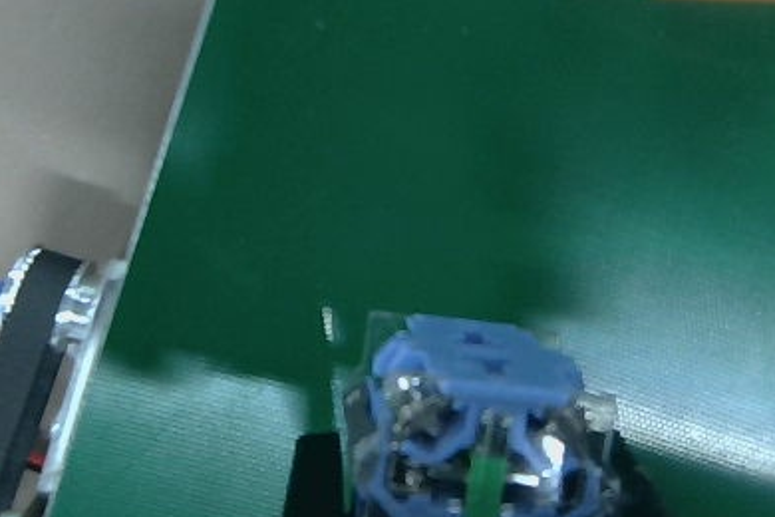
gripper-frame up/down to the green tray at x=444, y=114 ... 6.4 centimetres up
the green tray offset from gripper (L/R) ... 0.2 centimetres to the left
